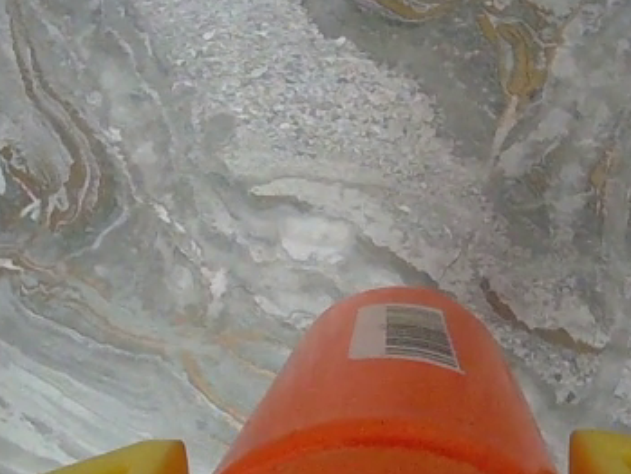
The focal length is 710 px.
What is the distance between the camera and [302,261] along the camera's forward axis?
0.763 feet

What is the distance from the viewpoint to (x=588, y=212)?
0.204 meters

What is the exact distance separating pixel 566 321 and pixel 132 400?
0.149m

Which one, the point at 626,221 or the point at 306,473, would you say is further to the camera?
the point at 626,221

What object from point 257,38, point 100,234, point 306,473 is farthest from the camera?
point 100,234

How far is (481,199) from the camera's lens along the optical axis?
21.4 cm

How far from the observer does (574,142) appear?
0.673 feet

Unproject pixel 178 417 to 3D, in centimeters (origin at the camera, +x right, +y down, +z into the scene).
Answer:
(-4.7, 6.1, 24.8)

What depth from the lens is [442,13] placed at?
0.216 metres

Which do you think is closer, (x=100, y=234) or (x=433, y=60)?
(x=433, y=60)

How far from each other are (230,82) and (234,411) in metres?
0.110

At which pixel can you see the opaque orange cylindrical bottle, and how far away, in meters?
(387,393), 0.089 meters

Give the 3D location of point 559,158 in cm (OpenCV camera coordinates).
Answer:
(7.3, -2.4, 20.6)

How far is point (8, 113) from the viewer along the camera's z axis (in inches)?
10.52

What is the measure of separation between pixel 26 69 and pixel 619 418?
0.235 m

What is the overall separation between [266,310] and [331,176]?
49mm

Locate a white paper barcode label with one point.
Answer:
[405, 335]

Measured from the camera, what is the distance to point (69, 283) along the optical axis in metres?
0.260

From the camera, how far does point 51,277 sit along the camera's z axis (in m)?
0.262
